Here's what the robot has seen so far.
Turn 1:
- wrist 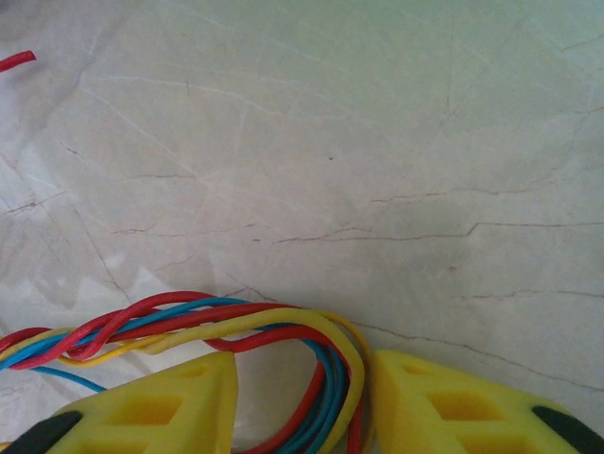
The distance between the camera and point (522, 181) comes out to 8.9 cm.
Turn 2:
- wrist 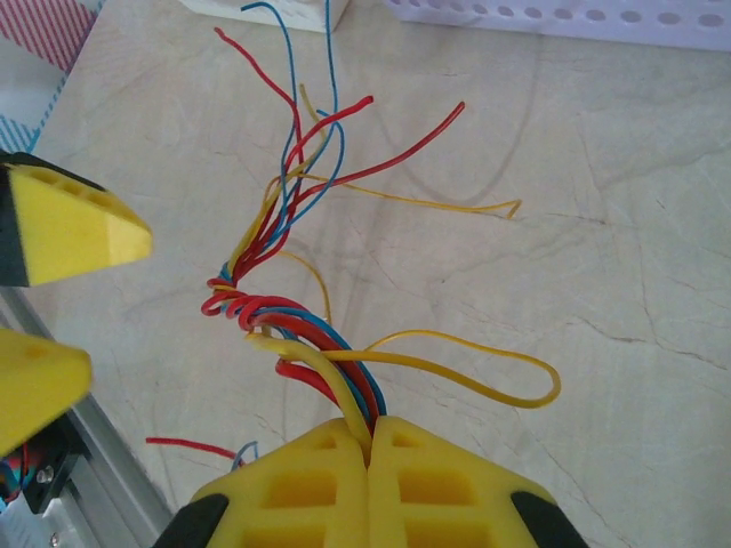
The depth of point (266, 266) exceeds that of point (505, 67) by 5.8 cm.
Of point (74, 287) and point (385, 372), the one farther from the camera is point (74, 287).
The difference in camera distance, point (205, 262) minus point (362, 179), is 5.9 cm.
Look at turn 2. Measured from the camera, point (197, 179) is 36.7 cm away.
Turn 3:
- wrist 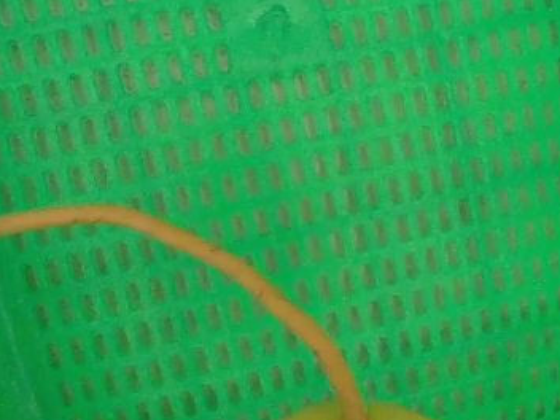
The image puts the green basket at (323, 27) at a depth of 17.6 cm.
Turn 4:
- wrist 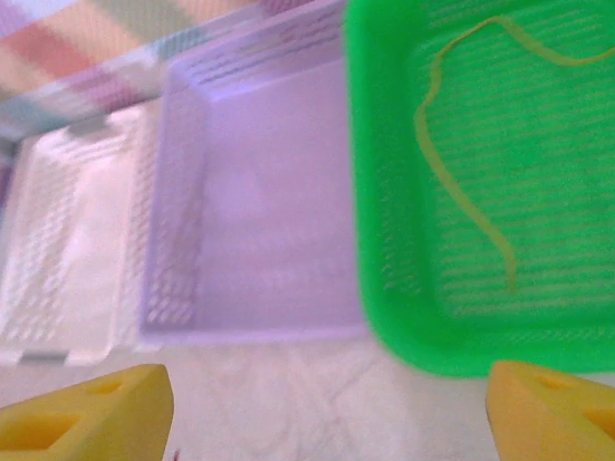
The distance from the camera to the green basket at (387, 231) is 35.5 cm.
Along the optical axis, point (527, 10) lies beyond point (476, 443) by 6.5 cm.
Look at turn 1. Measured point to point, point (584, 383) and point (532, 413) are 3.2 cm apart.
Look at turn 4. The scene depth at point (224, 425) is 46.0 cm.
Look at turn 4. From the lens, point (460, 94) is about 42.8 cm away.
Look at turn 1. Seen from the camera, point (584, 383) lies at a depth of 8.3 cm.
